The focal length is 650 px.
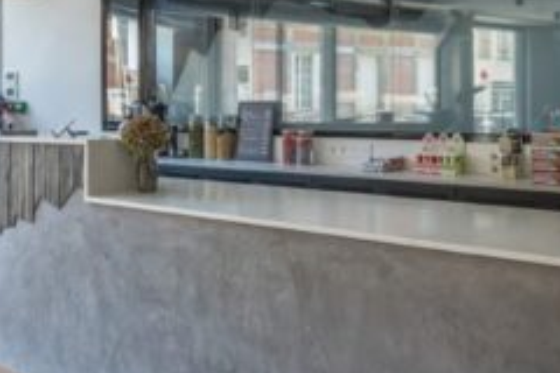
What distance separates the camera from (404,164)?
400cm

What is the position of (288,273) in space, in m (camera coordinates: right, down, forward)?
(0.02, 0.29, 2.31)

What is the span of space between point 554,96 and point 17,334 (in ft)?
10.00

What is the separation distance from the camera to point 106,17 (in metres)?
5.07

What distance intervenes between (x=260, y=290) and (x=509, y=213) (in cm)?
93

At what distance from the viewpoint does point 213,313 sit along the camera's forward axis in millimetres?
2497

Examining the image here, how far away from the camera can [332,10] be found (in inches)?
172

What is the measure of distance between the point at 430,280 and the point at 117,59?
3.82m

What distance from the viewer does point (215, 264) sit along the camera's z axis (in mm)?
2470

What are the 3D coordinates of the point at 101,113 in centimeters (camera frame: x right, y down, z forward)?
(-148, -61, 519)

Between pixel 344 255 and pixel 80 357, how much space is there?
4.74 feet

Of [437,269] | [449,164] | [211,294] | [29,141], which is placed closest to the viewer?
[437,269]

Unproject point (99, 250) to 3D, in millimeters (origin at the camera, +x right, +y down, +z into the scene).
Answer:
(-796, 273, 2818)

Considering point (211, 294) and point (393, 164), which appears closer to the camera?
point (211, 294)

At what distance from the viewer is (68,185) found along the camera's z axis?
115 inches

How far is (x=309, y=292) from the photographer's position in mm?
2271

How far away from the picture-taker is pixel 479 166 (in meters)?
3.82

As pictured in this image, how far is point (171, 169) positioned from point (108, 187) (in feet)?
5.98

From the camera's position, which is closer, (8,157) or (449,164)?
(8,157)

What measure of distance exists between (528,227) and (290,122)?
2.55 meters

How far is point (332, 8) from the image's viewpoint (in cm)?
437

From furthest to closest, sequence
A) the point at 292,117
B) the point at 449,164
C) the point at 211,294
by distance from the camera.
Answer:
the point at 292,117 > the point at 449,164 > the point at 211,294

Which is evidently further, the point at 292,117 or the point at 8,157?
the point at 292,117
